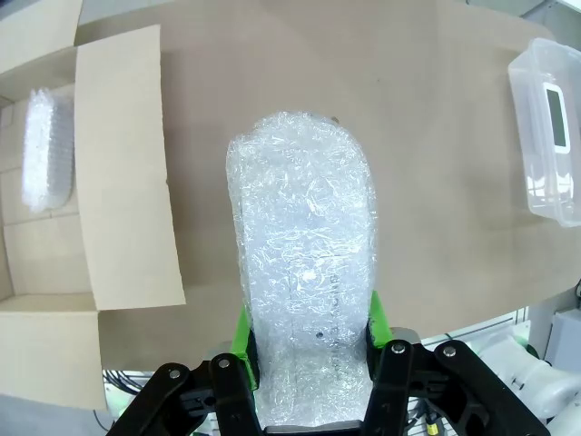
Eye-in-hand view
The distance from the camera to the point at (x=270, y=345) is twelve centimetres.
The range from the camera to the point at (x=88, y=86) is thirty-three centimetres.
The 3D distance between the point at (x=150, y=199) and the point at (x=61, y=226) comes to twenty-three centimetres.
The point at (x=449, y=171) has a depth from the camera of forty-eight centimetres.
